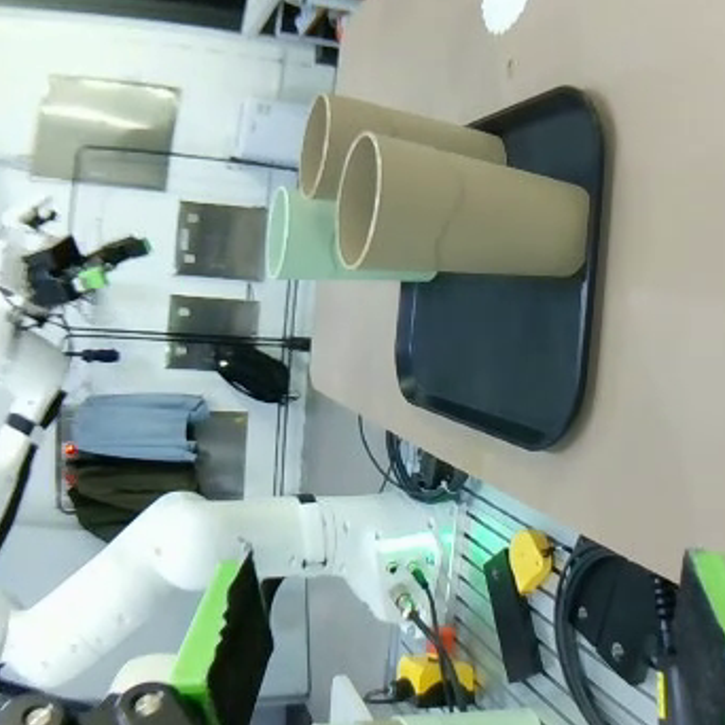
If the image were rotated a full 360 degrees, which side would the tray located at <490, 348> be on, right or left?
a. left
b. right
b. right
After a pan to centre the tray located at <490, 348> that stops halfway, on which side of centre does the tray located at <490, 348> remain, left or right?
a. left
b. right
b. right
